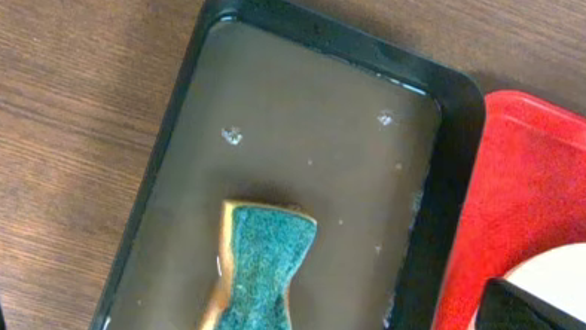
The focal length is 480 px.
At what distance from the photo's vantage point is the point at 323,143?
322mm

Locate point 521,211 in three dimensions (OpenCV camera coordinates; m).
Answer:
(0.161, 0.033, 0.362)

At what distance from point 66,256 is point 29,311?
37 millimetres

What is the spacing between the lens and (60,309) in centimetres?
27.4

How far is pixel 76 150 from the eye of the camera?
0.28 metres

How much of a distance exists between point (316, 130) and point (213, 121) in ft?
0.22

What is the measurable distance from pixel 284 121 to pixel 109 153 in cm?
11.2

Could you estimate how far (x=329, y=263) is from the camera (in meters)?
0.32

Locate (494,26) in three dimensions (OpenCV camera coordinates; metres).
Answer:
(0.147, -0.103, 0.364)

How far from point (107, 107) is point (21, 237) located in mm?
91

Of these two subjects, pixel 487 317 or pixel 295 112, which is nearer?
pixel 487 317

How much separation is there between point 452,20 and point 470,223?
0.476 ft

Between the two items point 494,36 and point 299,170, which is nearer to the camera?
point 299,170

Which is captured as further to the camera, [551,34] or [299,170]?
[551,34]

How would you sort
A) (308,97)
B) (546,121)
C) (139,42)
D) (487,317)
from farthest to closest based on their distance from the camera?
(546,121), (308,97), (139,42), (487,317)

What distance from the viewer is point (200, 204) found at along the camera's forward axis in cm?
29.8

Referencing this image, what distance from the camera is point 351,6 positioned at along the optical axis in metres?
0.33

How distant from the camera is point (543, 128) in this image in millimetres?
367

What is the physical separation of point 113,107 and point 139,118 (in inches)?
0.65

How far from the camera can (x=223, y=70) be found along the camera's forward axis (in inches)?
12.00

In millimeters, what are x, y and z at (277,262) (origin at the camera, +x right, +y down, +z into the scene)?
(-10, 57, 291)

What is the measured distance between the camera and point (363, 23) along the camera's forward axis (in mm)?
335

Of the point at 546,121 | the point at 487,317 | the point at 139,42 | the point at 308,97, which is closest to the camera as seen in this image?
the point at 487,317
